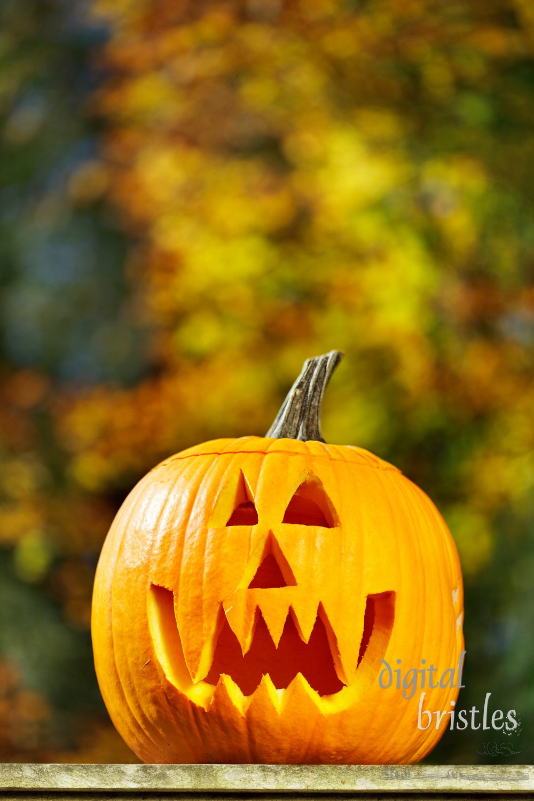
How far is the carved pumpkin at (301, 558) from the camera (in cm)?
192.1
